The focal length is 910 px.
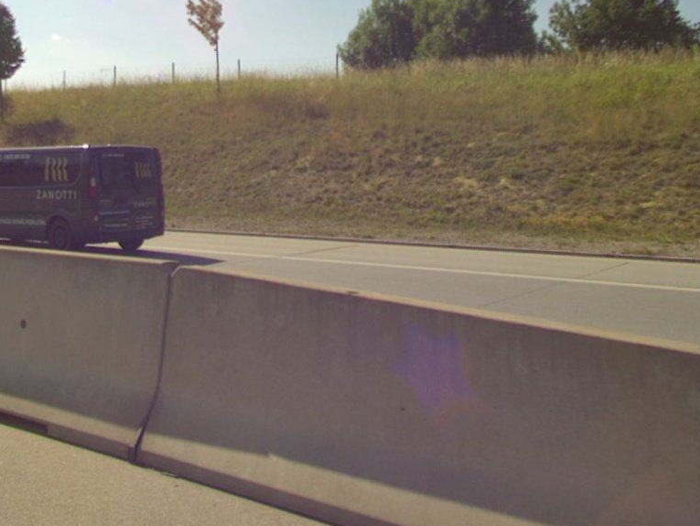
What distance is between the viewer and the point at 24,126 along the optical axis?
37914 millimetres

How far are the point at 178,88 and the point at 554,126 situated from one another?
1831cm

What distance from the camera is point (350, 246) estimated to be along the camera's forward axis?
1774 cm

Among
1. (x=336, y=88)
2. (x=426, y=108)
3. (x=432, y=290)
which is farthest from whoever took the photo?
(x=336, y=88)

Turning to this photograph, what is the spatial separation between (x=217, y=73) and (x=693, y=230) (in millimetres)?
20370

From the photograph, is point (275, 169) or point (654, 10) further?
point (654, 10)

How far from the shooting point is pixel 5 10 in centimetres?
3886

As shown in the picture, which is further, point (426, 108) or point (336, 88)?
point (336, 88)

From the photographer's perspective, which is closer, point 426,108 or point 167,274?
point 167,274

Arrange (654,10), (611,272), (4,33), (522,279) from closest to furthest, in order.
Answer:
(522,279) → (611,272) → (4,33) → (654,10)

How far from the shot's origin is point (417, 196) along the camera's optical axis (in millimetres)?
22754

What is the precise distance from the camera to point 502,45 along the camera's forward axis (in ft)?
154

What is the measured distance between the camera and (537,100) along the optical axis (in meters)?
25.8

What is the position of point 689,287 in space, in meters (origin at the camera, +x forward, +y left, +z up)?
(12.34, -4.17, -0.24)

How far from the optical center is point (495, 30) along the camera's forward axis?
46.6 meters

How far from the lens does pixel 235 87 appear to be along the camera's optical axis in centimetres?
3535

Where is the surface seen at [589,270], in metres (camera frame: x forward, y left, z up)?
(13.76, -3.33, -0.07)

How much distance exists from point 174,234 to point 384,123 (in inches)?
550

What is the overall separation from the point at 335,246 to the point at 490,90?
12479 millimetres

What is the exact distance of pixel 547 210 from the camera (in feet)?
68.1

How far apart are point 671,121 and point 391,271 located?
11.8 m

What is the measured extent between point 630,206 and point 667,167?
165cm

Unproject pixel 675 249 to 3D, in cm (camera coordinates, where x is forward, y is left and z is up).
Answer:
(1692, -552, 28)
